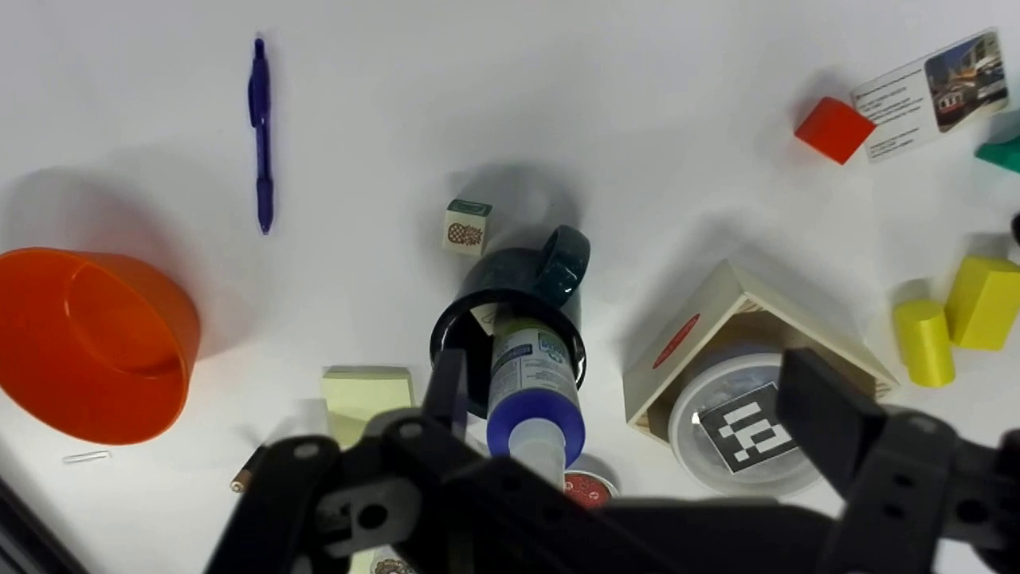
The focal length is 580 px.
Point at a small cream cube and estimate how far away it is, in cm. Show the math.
Location: (465, 212)
Edges: (460, 252), (470, 201)
Size in the image = sqrt((470 - 460)**2 + (252 - 201)**2) = 52 px
True size ~ 3.7 cm
Distance from the camera = focal length * true size / size in the image = 580 * 3.7 / 52 = 41.3 cm
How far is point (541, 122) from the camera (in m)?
0.408
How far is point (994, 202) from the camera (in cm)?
39.7
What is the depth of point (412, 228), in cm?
45.1
